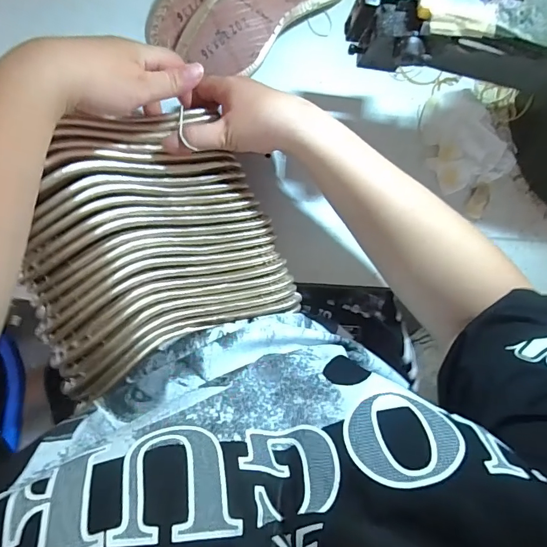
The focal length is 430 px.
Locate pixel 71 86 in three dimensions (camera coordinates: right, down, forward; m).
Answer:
(-0.135, -0.125, 0.285)

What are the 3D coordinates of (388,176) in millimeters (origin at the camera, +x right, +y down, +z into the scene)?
(90, -76, 333)

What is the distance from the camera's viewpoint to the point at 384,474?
0.670 ft

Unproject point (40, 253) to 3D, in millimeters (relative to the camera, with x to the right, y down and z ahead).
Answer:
(-196, -17, 358)

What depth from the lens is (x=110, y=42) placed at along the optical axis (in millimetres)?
310

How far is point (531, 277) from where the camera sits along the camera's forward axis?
1.687ft

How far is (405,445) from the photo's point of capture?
0.212m

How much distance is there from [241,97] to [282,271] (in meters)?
0.159

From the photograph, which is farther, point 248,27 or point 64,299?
point 248,27

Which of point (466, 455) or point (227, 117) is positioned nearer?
point (466, 455)

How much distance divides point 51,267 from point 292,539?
0.948ft

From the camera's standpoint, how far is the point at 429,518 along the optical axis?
7.46 inches

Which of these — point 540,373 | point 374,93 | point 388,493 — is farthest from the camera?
point 374,93

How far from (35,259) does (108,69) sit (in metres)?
0.168

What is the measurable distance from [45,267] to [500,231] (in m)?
0.480

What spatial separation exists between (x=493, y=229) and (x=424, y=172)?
0.353 ft

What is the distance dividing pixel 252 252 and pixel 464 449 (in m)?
0.253

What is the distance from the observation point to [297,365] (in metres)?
0.276

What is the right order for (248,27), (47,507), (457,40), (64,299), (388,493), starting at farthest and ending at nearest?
(248,27) > (64,299) > (457,40) > (388,493) > (47,507)

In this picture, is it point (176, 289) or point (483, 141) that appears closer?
point (176, 289)

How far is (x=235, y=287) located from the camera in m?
0.400

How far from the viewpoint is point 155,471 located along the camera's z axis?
194 millimetres

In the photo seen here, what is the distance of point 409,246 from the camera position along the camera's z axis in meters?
0.329
